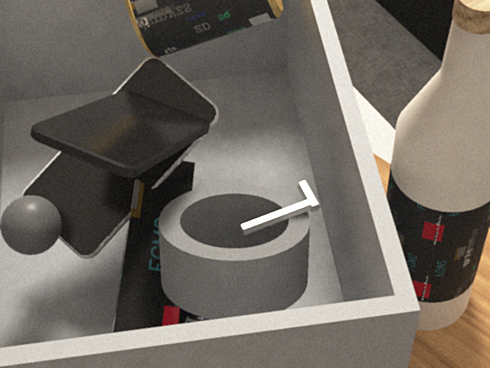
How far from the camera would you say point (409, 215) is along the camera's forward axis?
25.48 inches

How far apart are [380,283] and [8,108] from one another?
455mm

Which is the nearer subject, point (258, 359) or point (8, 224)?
point (258, 359)

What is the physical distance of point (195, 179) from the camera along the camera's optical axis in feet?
2.767

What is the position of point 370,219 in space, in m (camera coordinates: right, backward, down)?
(0.081, -0.610, 0.023)

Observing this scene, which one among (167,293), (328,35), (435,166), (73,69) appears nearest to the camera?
(435,166)

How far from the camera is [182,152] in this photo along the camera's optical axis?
2.429 feet

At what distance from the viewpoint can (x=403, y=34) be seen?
2.310 m

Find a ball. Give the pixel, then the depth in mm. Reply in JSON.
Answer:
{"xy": [31, 225], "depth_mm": 690}

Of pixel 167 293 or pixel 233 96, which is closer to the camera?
pixel 167 293

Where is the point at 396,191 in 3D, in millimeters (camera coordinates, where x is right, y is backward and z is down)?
(103, -648, 5)

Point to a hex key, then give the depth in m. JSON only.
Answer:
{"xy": [285, 211], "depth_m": 0.659}

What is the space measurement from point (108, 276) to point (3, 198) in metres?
0.131

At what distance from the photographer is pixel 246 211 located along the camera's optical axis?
70.1 cm

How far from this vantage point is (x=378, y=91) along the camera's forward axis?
218.7 cm

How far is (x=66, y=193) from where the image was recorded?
737mm

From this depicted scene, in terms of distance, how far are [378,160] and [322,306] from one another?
320 millimetres

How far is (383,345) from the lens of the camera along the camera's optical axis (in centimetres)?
58.2

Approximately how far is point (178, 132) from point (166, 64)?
0.092m
